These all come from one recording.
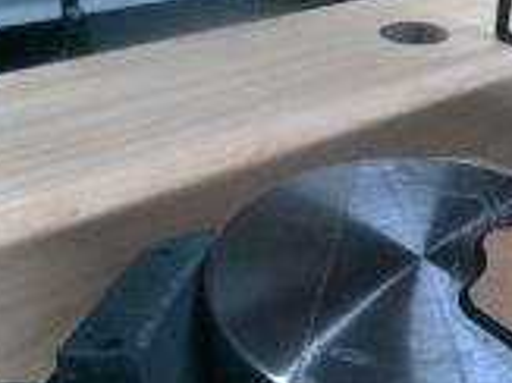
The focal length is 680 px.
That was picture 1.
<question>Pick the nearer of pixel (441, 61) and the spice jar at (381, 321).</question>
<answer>The spice jar at (381, 321)</answer>
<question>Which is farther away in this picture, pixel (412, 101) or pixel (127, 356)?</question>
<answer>Pixel (412, 101)</answer>
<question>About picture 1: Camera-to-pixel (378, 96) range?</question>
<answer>About 0.341 m</answer>
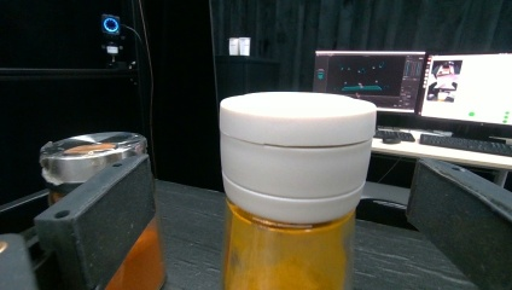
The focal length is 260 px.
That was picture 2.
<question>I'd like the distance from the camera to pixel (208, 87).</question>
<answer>About 1.199 m</answer>
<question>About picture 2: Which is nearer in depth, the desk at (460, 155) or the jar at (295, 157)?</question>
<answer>The jar</answer>
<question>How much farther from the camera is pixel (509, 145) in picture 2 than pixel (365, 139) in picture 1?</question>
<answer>1.002 m</answer>
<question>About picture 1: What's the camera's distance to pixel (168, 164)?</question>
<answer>About 0.282 m</answer>
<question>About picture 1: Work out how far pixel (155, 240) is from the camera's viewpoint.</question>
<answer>About 0.237 m</answer>
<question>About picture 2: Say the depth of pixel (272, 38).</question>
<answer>About 2.237 m</answer>
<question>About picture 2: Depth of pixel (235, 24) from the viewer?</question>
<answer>About 2.262 m</answer>
